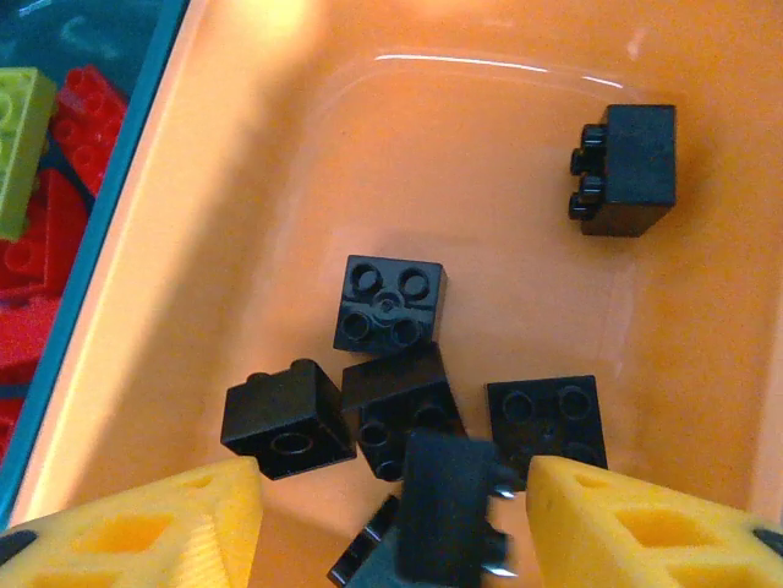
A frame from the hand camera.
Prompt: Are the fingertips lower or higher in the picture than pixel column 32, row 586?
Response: Higher

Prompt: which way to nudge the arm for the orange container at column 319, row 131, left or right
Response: Left

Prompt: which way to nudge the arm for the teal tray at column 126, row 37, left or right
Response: Left

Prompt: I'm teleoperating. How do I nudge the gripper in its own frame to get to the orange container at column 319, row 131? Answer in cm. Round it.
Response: 3 cm left, 5 cm up, 13 cm forward

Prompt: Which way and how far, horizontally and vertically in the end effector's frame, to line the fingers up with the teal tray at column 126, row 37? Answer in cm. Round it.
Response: 12 cm left, 9 cm up

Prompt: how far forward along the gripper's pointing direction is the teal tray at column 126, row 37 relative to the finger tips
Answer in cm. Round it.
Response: Around 18 cm

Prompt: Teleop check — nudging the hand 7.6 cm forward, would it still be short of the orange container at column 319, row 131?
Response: Yes

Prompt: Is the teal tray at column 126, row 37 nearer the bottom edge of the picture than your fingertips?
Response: No

